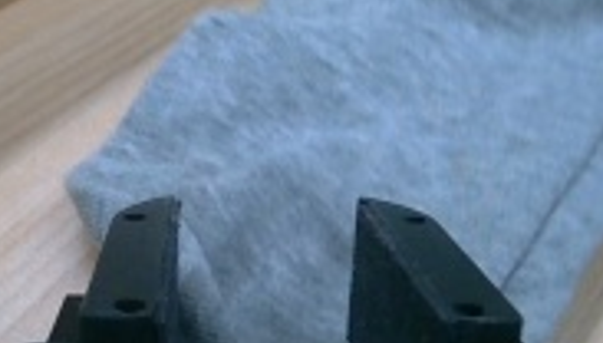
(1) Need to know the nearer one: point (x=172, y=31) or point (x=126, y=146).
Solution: Point (x=126, y=146).
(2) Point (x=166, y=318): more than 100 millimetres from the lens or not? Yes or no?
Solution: No.
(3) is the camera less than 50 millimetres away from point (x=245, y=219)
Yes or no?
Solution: No.
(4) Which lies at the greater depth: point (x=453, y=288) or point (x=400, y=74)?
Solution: Point (x=400, y=74).
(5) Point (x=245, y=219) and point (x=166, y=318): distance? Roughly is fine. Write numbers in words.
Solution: Thirty-six millimetres.
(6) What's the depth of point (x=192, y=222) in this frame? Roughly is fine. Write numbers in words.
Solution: One hundred six millimetres.
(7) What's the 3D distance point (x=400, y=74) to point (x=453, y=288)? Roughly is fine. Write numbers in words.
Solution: Seventy millimetres.
